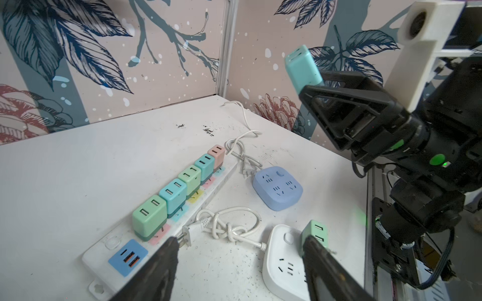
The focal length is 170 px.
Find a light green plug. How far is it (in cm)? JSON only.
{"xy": [149, 215], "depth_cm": 22.6}
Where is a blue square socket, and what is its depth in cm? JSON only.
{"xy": [126, 259], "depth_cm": 22.2}
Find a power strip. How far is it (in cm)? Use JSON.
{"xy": [109, 281], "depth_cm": 20.1}
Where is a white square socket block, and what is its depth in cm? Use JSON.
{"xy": [283, 267], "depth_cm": 25.3}
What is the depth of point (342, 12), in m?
0.511
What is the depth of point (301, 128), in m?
0.732
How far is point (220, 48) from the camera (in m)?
0.800
